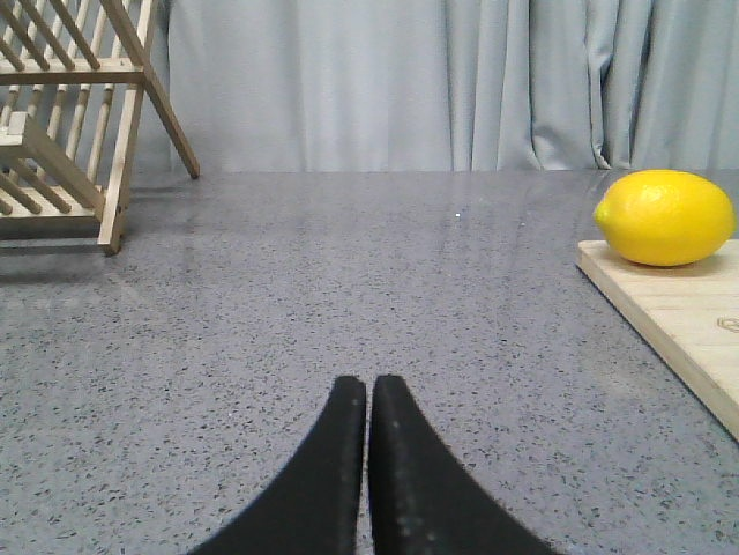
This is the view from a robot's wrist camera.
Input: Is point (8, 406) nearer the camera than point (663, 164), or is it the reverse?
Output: Should be point (8, 406).
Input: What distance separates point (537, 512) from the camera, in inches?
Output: Roughly 8.6 inches from the viewpoint.
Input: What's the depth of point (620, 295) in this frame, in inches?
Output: Looks like 14.3 inches.
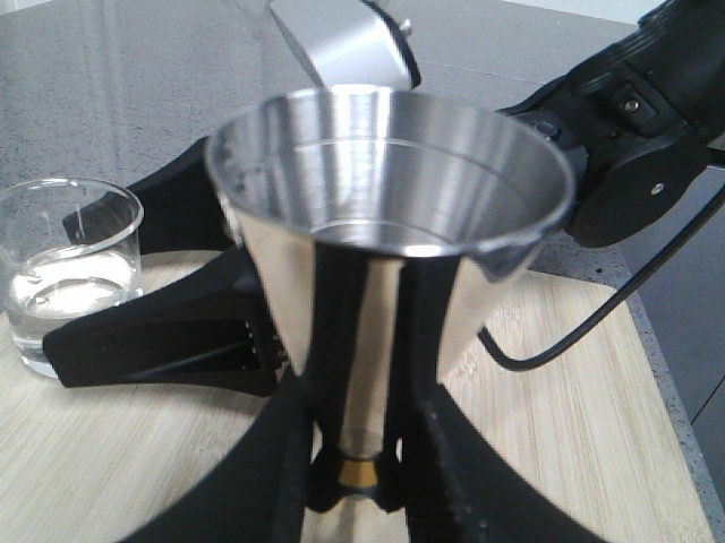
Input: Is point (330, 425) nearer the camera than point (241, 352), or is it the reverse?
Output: Should be point (330, 425).
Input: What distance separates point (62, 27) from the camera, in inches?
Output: Roughly 23.4 inches from the viewpoint.
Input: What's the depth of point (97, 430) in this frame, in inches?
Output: Looks like 7.5 inches.
